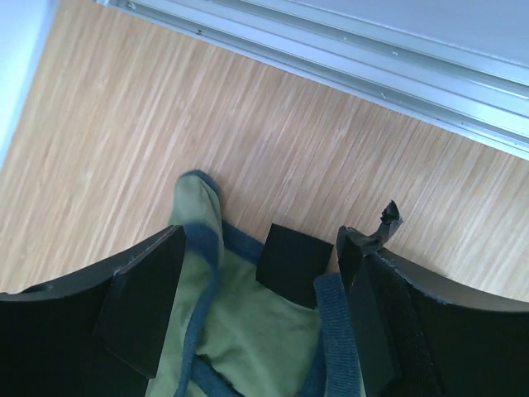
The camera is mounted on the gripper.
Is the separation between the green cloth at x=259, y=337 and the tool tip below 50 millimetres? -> no
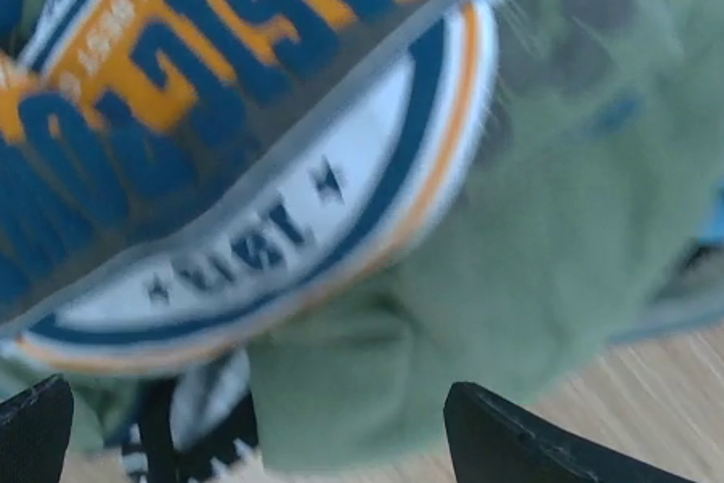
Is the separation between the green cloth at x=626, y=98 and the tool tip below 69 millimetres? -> no
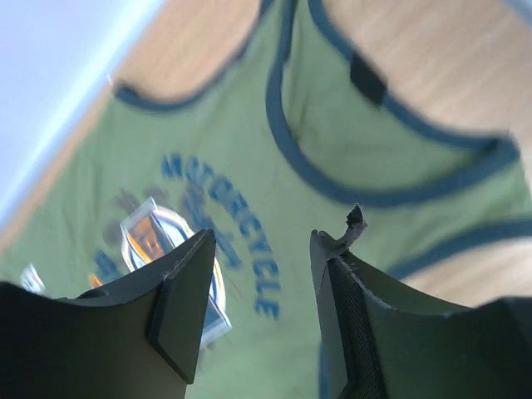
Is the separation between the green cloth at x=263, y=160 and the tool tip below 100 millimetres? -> no
